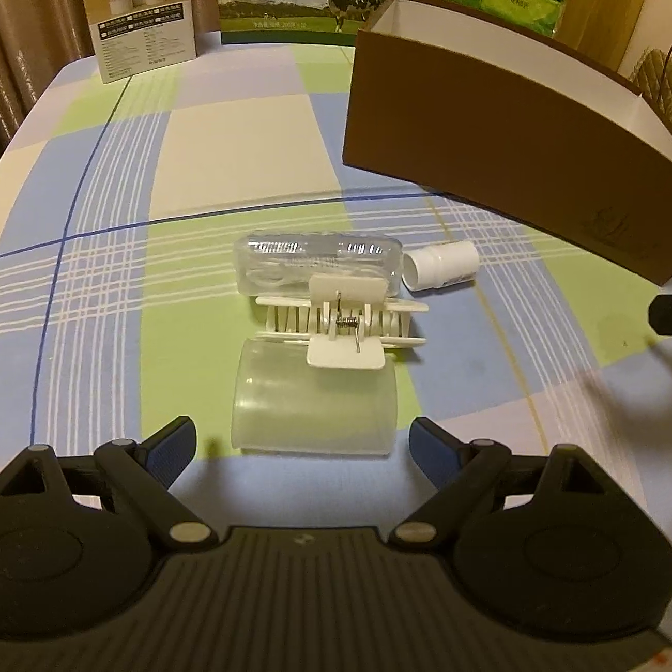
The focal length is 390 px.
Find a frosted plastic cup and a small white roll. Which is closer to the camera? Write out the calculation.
Frosted plastic cup: at (289, 405), depth ~ 17.0 cm
Small white roll: at (432, 266), depth ~ 21.6 cm
Compare the depths: 17.0 < 21.6
Closer: frosted plastic cup
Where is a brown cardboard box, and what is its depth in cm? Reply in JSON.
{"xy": [464, 103], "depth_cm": 20.9}
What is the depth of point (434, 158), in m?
0.26
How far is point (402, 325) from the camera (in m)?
0.19
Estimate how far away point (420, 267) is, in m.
0.21
